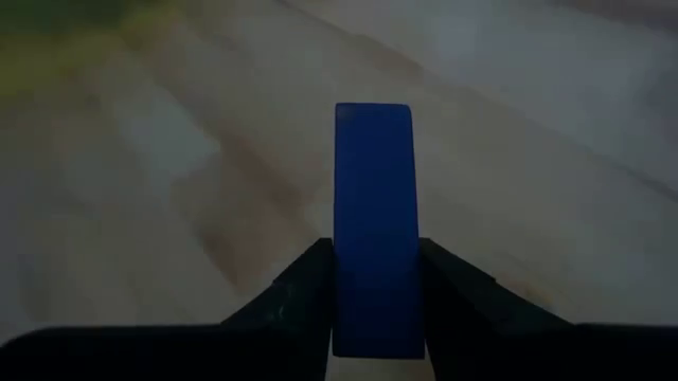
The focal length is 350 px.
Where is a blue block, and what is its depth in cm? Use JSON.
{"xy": [377, 331], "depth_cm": 8.4}
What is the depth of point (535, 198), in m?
0.17
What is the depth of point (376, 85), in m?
0.23
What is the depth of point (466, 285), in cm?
7.3
